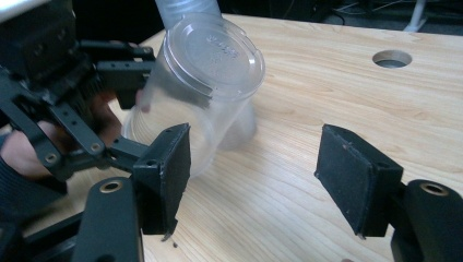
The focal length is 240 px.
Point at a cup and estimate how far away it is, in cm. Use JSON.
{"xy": [204, 81], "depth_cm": 10.0}
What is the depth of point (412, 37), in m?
0.375
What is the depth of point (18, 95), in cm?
14.4
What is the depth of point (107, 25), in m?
1.060
